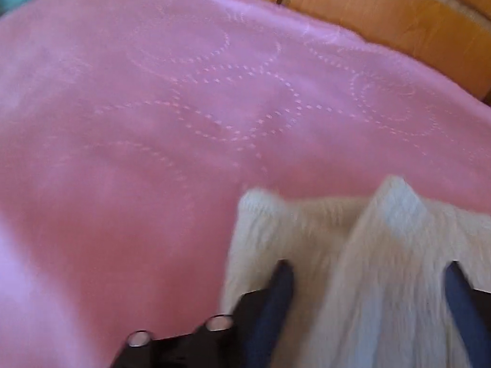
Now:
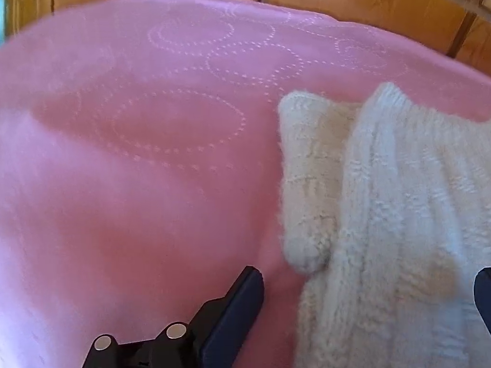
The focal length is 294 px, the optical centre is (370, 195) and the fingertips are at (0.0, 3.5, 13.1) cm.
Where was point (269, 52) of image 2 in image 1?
[262, 86]
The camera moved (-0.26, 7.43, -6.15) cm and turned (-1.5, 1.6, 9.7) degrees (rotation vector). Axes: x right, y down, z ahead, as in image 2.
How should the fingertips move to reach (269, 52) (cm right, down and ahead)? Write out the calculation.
In image 1: (262, 86)
Lens distortion: too large to triangulate
Depth by eye ≈ 27.7 cm
Right of the camera ≈ -10.8 cm
Down from the camera ≈ -15.4 cm
From the fingertips = (right, down, depth) - fingertips = (-10.8, -15.4, 27.7) - (0.0, 3.5, 13.1) = (-10.8, -18.9, 14.6) cm
Would the fingertips close on that exact spot? no
